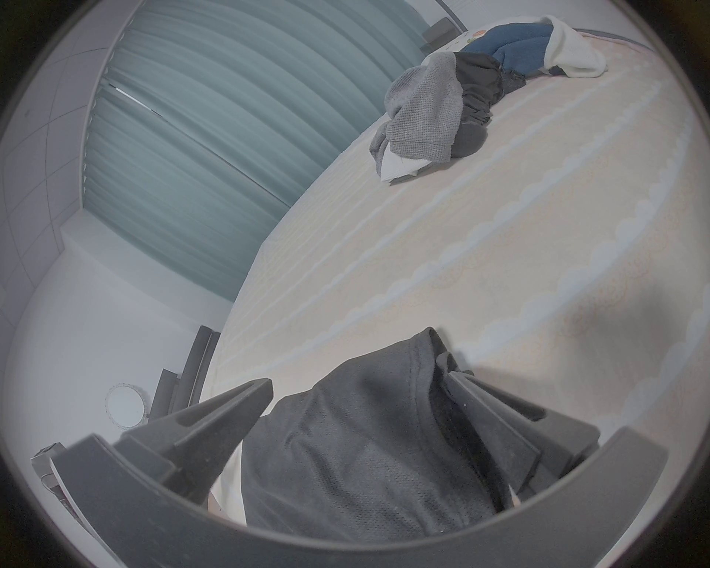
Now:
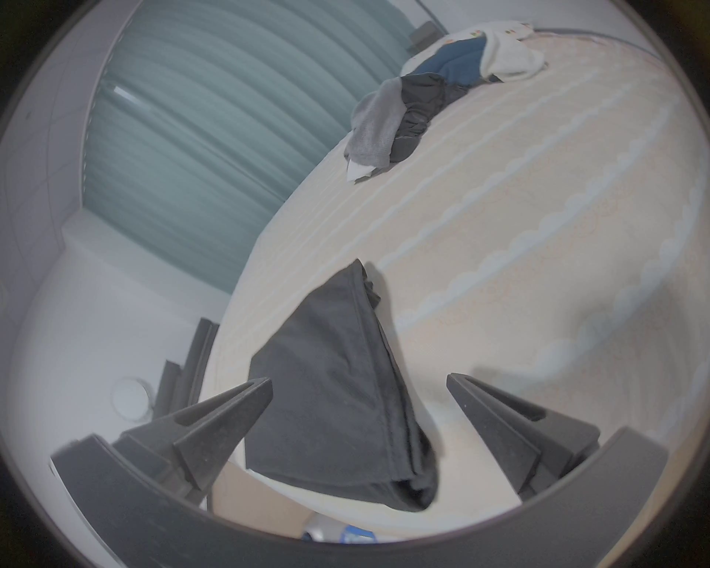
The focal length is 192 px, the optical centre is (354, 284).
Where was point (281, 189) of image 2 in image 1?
[287, 195]
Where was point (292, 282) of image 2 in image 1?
[303, 321]
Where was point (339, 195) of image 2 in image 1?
[366, 200]
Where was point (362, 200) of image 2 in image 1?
[412, 208]
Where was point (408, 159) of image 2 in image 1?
[477, 155]
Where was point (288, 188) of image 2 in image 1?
[295, 194]
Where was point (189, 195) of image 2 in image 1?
[190, 197]
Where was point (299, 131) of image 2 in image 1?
[308, 132]
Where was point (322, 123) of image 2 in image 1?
[333, 123]
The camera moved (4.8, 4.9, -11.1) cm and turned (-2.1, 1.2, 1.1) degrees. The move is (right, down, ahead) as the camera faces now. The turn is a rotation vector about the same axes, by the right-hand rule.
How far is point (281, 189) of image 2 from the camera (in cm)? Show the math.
Same point in image 1: (287, 195)
Lens distortion: too large to triangulate
Estimated depth ≈ 145.0 cm
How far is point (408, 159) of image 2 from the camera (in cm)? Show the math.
Same point in image 1: (477, 155)
Lens distortion: too large to triangulate
Estimated depth ≈ 27.9 cm
